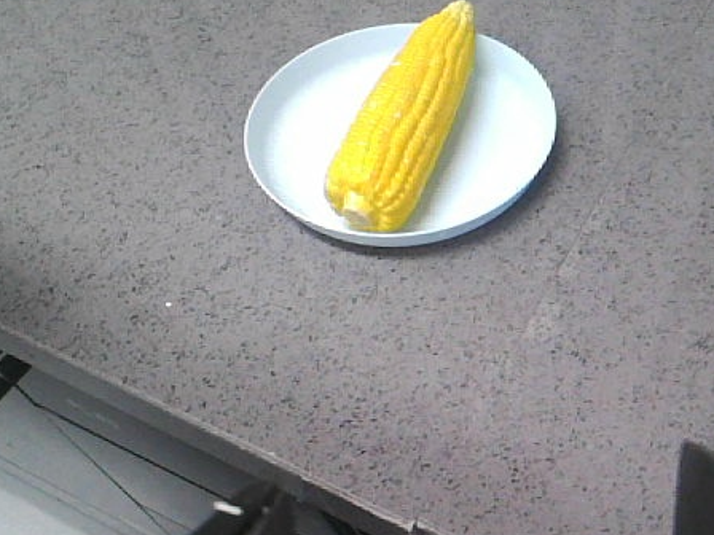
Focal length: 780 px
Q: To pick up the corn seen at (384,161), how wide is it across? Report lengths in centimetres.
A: That'd be about 4.7 centimetres.
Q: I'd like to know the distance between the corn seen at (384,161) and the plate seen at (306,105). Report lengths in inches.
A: They're about 4.5 inches apart.
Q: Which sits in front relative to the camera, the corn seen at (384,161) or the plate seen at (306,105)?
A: The closer one is the corn.
